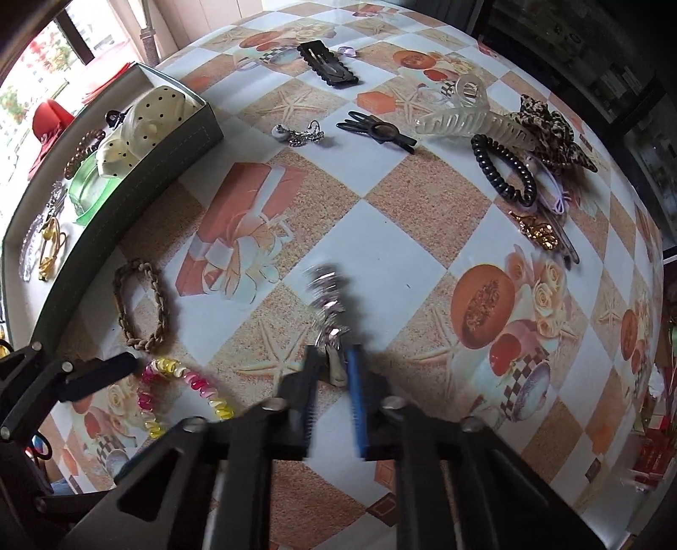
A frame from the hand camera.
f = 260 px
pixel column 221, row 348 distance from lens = 0.130 m
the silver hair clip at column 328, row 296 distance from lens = 0.135 m
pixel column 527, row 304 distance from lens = 0.133 m
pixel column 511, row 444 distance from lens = 0.116 m
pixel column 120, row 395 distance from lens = 0.123 m
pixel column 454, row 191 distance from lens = 0.147 m
